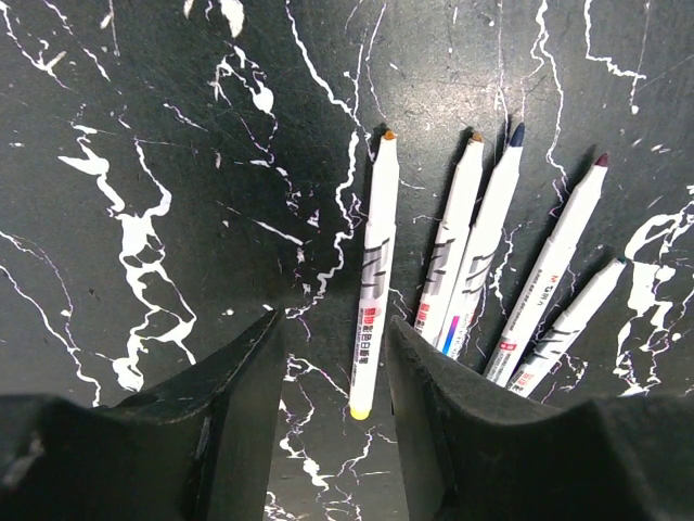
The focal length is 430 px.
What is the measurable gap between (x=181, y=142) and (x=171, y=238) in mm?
34

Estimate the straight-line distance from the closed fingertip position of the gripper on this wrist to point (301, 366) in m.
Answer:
0.046

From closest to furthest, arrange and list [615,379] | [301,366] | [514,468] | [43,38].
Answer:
1. [514,468]
2. [43,38]
3. [301,366]
4. [615,379]

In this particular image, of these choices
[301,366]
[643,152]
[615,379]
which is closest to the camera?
[643,152]

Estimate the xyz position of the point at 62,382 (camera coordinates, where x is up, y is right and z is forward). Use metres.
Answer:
(-0.051, -0.119, 0.180)

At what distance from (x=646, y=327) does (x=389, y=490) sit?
16.4 cm

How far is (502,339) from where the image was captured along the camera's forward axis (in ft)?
0.579

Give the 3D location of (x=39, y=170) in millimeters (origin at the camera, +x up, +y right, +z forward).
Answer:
(28, -91, 128)

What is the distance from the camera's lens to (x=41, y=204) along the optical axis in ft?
0.439

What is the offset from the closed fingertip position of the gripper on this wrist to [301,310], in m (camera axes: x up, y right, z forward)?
(0.000, -0.013, 0.018)

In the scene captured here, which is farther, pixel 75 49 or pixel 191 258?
pixel 191 258

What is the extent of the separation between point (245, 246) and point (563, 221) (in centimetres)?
11.0

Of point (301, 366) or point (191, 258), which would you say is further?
point (301, 366)

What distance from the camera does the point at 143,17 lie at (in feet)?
0.351

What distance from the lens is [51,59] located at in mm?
111

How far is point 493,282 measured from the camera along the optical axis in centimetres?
16.6

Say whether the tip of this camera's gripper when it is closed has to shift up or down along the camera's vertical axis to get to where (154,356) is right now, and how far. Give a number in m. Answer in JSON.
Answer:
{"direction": "down", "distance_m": 0.020}

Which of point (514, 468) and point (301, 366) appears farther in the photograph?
point (301, 366)

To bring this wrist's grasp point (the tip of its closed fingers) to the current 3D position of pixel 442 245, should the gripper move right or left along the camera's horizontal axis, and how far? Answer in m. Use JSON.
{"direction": "right", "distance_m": 0.037}

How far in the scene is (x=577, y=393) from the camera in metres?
0.211

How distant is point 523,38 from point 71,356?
0.647ft

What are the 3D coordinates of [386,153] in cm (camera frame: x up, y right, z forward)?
(3.3, 1.4, 12.8)

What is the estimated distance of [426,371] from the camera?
0.290 ft

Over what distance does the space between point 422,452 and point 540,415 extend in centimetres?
4.6

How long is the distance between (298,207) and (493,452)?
0.343 feet

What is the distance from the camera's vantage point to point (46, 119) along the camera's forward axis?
0.392 ft

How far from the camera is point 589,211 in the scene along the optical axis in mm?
141
